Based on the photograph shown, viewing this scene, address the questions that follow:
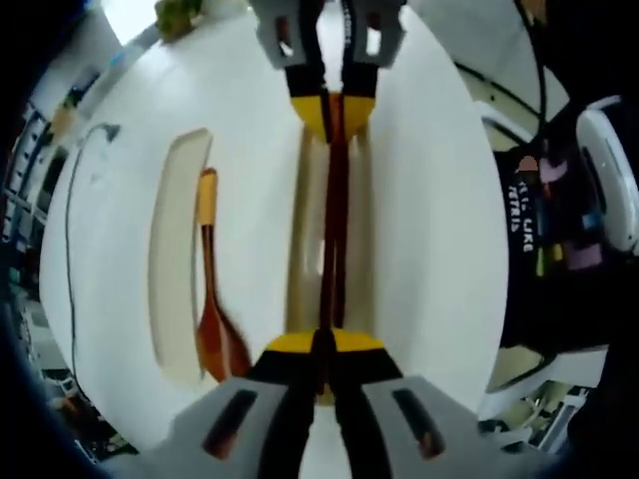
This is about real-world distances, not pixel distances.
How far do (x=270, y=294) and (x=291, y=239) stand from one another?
0.132 feet

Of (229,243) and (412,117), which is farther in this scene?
(412,117)

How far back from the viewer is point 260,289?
13.4cm

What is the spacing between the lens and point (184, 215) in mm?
150

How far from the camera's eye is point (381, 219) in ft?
0.474

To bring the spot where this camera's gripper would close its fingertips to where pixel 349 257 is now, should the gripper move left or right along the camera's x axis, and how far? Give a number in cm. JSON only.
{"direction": "right", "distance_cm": 1.9}

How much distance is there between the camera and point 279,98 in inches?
7.08

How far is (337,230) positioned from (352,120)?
7.4 centimetres

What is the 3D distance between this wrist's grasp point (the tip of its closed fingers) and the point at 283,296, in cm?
2.9

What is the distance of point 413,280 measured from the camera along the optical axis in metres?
0.133

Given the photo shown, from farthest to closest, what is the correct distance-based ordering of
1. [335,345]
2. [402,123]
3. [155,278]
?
[402,123] > [155,278] > [335,345]

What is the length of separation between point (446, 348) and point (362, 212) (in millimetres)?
121

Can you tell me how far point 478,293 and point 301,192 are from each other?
0.528ft

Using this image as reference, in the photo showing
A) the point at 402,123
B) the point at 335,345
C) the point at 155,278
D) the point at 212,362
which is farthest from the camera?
the point at 402,123

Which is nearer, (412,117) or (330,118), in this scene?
(330,118)

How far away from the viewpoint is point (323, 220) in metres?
0.145

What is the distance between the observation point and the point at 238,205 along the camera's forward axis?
0.493 feet

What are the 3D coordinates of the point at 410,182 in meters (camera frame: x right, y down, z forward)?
(0.067, -0.043, 0.151)

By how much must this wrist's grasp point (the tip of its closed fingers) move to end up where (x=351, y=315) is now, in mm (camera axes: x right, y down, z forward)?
(20, 1, 3)

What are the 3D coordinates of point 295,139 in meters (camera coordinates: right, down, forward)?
(-0.026, -0.083, 0.164)

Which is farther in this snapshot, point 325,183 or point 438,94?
point 438,94

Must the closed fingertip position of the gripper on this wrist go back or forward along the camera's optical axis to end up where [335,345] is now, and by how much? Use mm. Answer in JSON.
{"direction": "back", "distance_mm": 39}

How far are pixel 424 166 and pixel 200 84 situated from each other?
31.7 cm

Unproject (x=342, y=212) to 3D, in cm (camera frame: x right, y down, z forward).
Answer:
(1.2, -1.7, 13.9)

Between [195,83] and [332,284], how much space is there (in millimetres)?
342

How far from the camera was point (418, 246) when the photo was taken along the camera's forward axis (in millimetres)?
139

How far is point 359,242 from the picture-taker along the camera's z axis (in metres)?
0.139
